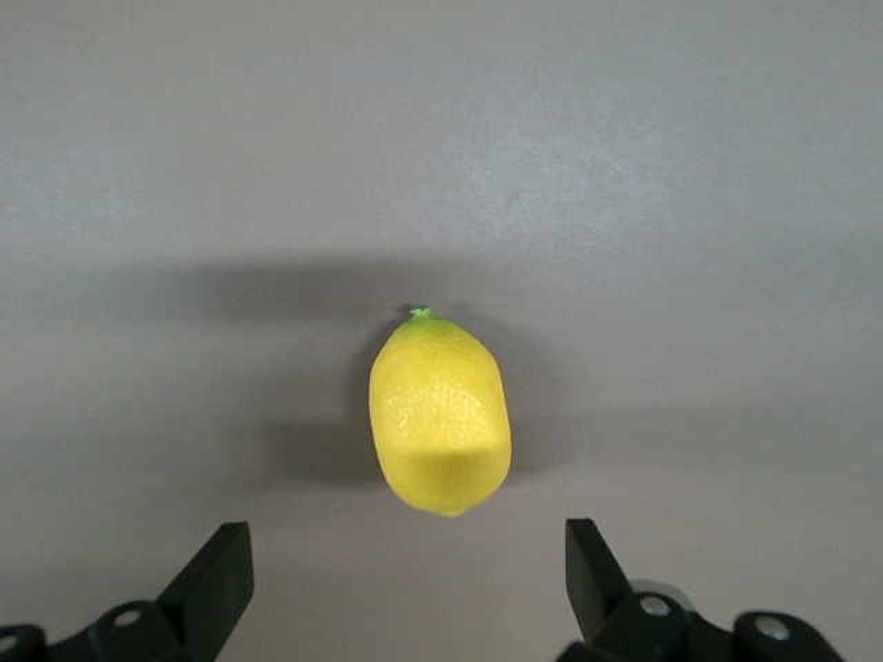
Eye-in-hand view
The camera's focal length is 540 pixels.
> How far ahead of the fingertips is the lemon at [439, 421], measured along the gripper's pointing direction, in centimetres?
4.6 cm
